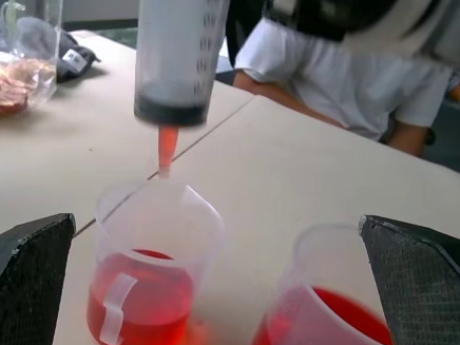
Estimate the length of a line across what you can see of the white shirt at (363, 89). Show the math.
True size ~ 52.3 cm
Edge pixels: (236, 57), (437, 109)
Size in the image = sqrt((437 - 236)**2 + (109 - 57)**2) = 208 px
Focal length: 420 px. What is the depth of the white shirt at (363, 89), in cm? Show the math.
Depth = focal length * true size / size in the image = 420 * 52.3 / 208 = 105.6 cm
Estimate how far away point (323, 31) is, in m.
0.190
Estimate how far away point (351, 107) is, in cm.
100.4
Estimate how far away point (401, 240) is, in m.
0.086
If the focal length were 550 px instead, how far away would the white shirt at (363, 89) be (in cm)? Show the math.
Depth = focal length * true size / size in the image = 550 * 52.3 / 208 = 138.3 cm
